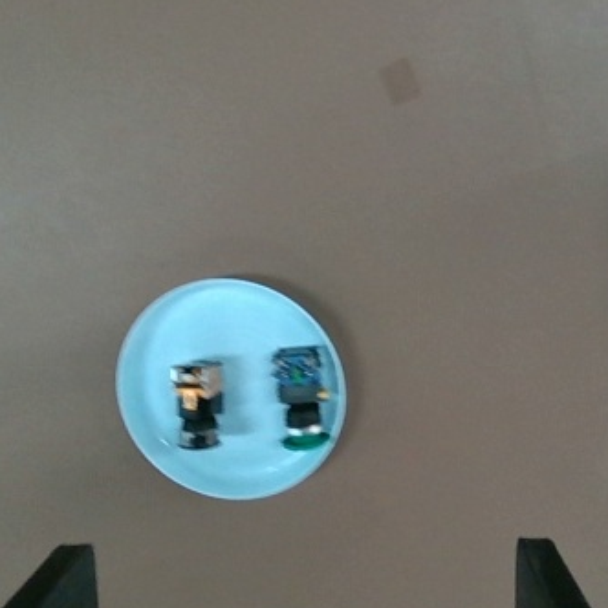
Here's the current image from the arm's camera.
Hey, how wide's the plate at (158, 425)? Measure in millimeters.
191
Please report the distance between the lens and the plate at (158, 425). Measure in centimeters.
59.9
